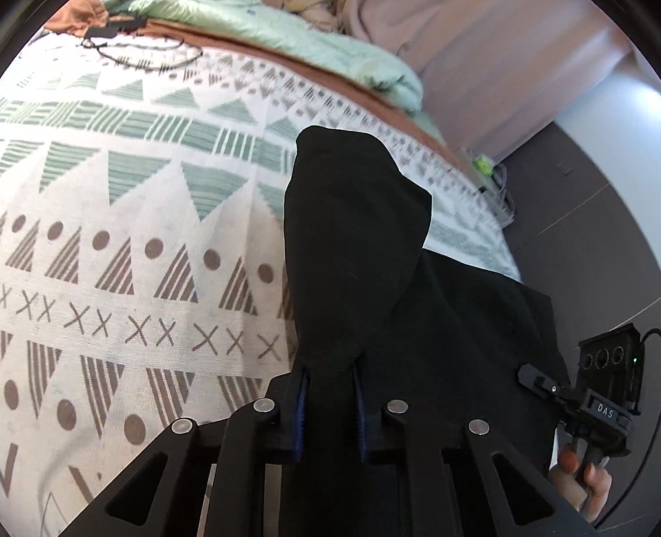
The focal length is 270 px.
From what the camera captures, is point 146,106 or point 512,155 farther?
point 512,155

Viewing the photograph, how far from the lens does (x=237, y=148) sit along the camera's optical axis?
0.26 meters

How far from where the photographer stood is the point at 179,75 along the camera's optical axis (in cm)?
28.1

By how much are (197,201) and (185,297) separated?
8.7cm

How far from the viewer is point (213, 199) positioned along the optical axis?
20.8cm

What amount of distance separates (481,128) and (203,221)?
5.392ft

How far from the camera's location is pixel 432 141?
2.667 ft

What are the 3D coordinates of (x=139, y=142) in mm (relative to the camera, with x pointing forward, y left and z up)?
(191, 183, 125)

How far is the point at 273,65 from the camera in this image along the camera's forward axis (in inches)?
15.88

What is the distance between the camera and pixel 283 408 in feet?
0.25

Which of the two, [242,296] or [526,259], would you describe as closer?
[242,296]

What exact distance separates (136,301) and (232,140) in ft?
0.69

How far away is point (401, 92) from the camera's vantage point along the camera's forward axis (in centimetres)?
75.2

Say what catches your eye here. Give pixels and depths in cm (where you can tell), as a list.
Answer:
- patterned bedspread (130,225): 15.4 cm
- black garment (370,251)

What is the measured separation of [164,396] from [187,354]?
0.097ft

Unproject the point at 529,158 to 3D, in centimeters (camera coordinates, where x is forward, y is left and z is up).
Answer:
(129.2, -129.8, 74.2)

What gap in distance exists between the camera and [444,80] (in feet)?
3.43

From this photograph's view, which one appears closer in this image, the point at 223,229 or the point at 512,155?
the point at 223,229
